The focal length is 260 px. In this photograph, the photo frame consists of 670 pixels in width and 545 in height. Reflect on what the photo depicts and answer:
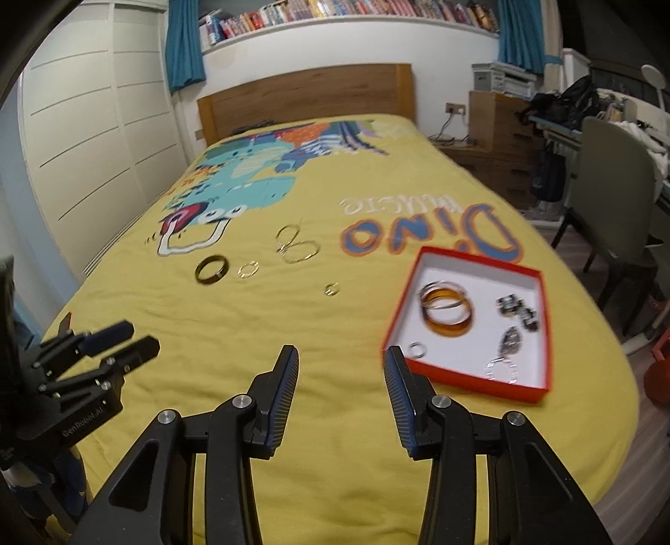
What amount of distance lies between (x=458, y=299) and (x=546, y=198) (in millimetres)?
1585

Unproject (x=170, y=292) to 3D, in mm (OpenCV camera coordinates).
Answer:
(-342, 13, 436)

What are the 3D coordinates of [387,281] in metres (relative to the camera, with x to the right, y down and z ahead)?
(0.070, -0.008, 0.390)

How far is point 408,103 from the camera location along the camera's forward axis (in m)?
1.429

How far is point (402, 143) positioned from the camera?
3.558 ft

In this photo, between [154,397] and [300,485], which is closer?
[300,485]

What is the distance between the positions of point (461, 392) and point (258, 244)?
441 millimetres

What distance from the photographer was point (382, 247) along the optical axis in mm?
451

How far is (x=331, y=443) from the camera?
22.4 centimetres

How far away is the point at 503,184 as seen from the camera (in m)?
1.451

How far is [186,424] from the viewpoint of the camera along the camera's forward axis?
0.203 ft

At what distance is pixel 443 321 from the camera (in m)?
0.323

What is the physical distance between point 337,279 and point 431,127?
1802mm

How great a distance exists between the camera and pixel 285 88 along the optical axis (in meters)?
1.369

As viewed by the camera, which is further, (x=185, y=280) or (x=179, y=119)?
(x=179, y=119)

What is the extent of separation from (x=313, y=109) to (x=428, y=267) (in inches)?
64.40

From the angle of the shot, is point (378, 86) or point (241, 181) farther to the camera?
point (378, 86)

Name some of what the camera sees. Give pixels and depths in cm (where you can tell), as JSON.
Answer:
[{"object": "amber bangle", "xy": [448, 322]}, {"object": "yellow bedspread", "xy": [251, 356], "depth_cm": 31.3}]
